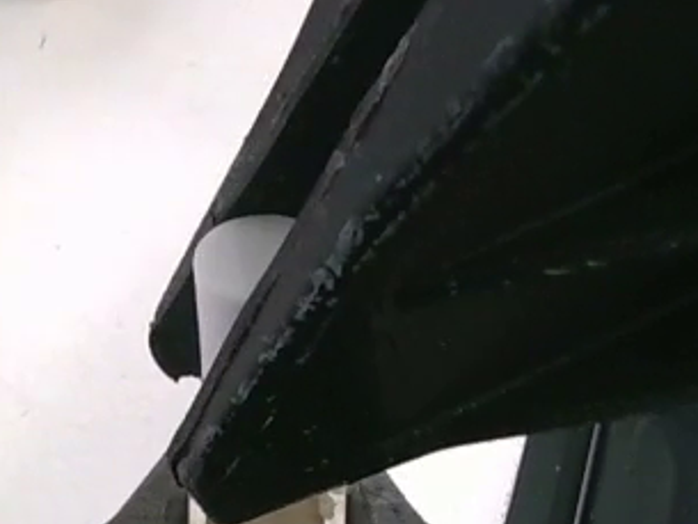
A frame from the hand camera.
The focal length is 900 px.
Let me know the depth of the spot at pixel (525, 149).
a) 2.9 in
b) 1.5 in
a
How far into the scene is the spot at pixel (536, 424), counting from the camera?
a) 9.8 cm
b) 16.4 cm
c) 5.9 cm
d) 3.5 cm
a
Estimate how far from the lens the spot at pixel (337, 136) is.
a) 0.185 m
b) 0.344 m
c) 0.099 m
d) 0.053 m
c
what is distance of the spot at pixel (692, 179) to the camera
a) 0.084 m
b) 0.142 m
a
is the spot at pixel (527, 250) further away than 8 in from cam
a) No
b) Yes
a
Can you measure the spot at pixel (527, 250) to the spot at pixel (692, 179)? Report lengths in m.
0.016 m
